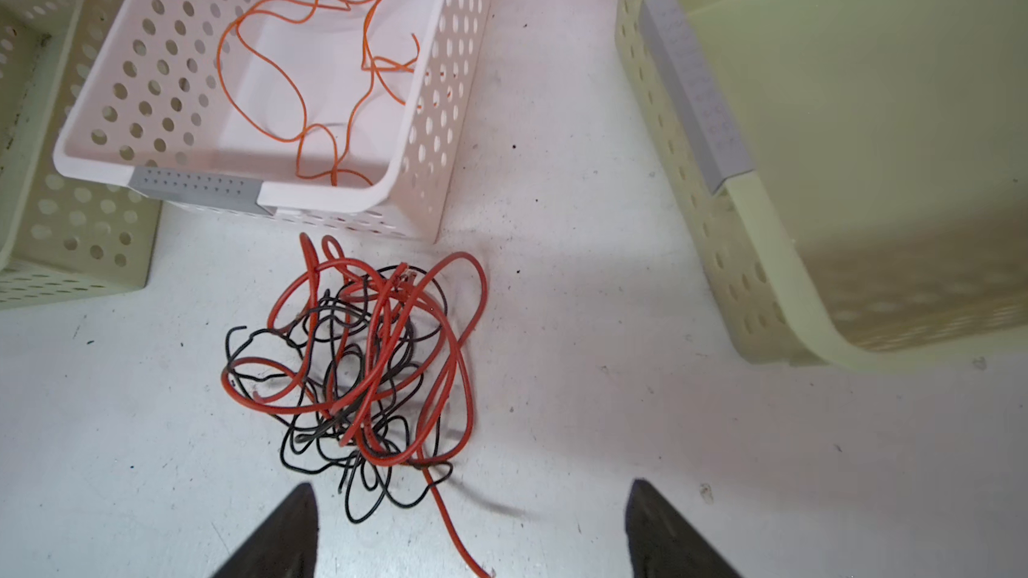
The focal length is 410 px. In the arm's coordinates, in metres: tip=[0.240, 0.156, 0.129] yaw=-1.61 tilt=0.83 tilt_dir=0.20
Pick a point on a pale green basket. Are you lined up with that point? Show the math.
Pale green basket: at (883, 25)
Going straight down, the gripper lands at: (519, 458)
Offset right in the image ≈ 0.205 m
Offset up in the image ≈ 0.202 m
Image right, in the arm's axes = (cos(yaw), sin(yaw)) = (cos(-1.61), sin(-1.61)) = (-0.039, -0.999)
Image up, in the arm's axes = (-sin(yaw), cos(yaw)) = (0.999, -0.039)
Move = offset right × image right + offset up × image up = 0.205 × (-0.039, -0.999) + 0.202 × (0.999, -0.039) = (0.194, -0.213) m
New position = tip + move = (0.240, 0.156) + (0.194, -0.213) = (0.434, -0.057) m
Distance to move = √(0.194² + (-0.213)²) = 0.288 m
Lined up (within 0.02 m)? 0.288 ≥ 0.02, so no
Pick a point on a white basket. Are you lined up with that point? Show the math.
White basket: at (167, 142)
Going straight down, the gripper lands at: (519, 458)
Offset right in the image ≈ -0.223 m
Offset up in the image ≈ 0.185 m
Image right, in the arm's axes = (cos(yaw), sin(yaw)) = (cos(-1.61), sin(-1.61)) = (-0.039, -0.999)
Image up, in the arm's axes = (-sin(yaw), cos(yaw)) = (0.999, -0.039)
Move = offset right × image right + offset up × image up = -0.223 × (-0.039, -0.999) + 0.185 × (0.999, -0.039) = (0.194, 0.216) m
New position = tip + move = (0.240, 0.156) + (0.194, 0.216) = (0.434, 0.372) m
Distance to move = √(0.194² + 0.216²) = 0.290 m
Lined up (within 0.02 m)? 0.290 ≥ 0.02, so no
